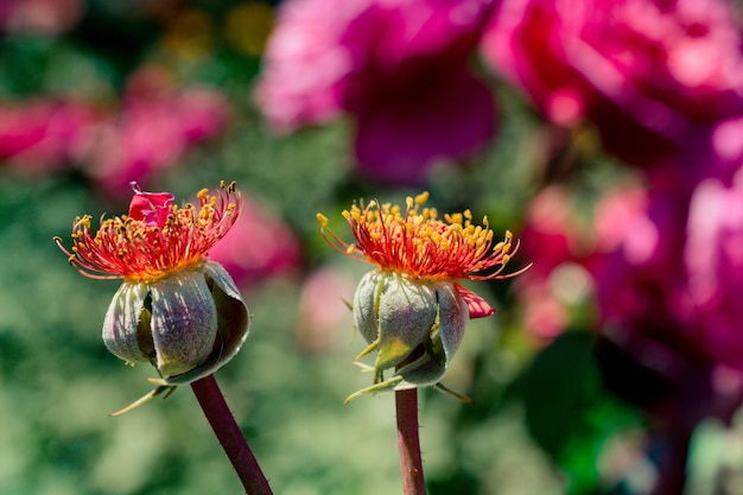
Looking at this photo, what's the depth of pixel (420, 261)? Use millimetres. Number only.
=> 195
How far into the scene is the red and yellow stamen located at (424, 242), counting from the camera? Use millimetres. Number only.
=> 197
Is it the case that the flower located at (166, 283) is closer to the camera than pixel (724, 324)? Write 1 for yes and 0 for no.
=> 1
